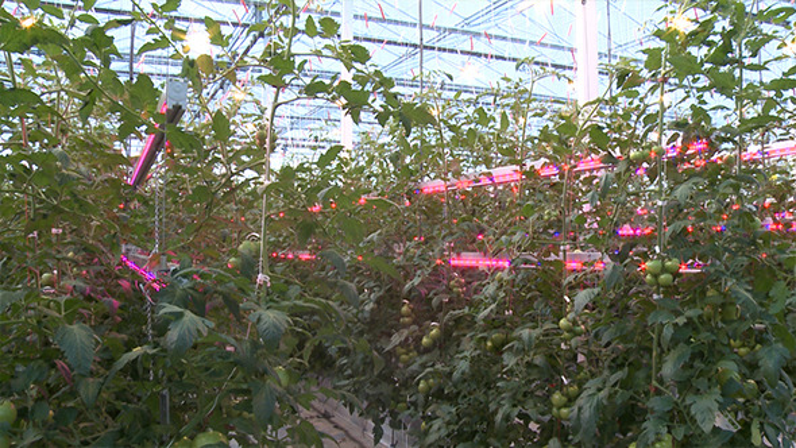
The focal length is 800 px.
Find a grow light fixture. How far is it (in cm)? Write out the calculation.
Location: (158, 136)
Endpoints: (134, 188), (184, 80)
Size in pixels = √((184 - 134)² + (188 - 80)²) = 119 px
Actual size ≈ 34.1 cm
Depth = focal length × actual size / size in pixels = 800 × 34.1 / 119 = 229.2 cm
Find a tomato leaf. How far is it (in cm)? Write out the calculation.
Location: (182, 328)
Endpoints: (166, 304), (193, 342)
Size in pixels = √((193 - 166)² + (342 - 304)²) = 47 px
Actual size ≈ 12.3 cm
Depth = focal length × actual size / size in pixels = 800 × 12.3 / 47 = 209.4 cm
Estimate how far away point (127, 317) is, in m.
2.765
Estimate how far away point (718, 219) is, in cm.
323.8
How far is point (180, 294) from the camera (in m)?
2.347
